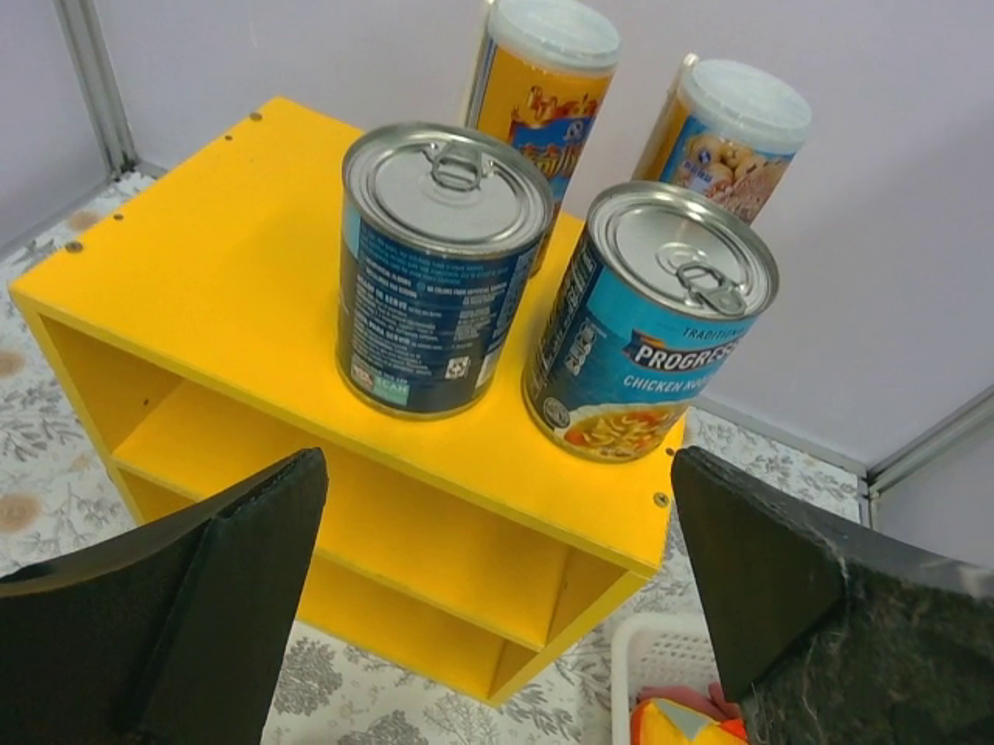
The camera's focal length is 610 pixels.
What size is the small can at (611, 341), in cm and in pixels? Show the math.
Real size ~ 13.4 cm
Edge pixels: (542, 430), (717, 208)
Size in the image = sqrt((717 - 542)**2 + (430 - 208)**2) = 283 px
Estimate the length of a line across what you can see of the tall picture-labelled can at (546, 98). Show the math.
Real size ~ 6.3 cm
Edge pixels: (476, 70), (594, 118)
Size in the image = sqrt((594 - 476)**2 + (118 - 70)**2) = 127 px
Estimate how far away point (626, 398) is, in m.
0.27
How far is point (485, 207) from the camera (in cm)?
24.8
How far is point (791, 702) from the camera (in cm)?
8.8
